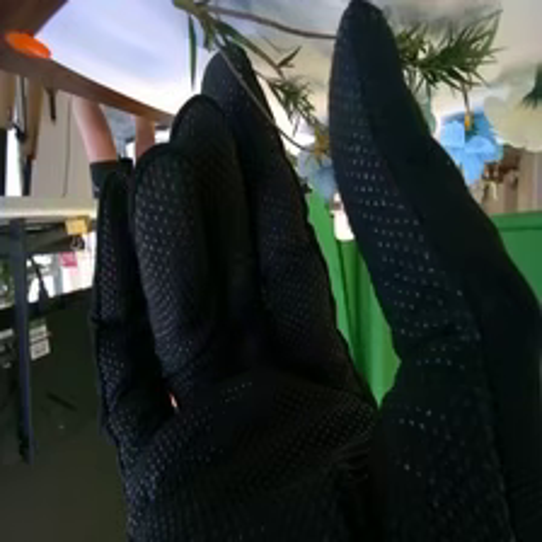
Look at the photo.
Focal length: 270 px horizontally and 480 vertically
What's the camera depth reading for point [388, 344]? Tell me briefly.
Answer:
Its depth is about 0.923 m.
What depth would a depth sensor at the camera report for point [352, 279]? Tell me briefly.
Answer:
Approximately 0.952 m.
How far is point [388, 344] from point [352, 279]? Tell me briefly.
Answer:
It comes to 0.172 m.
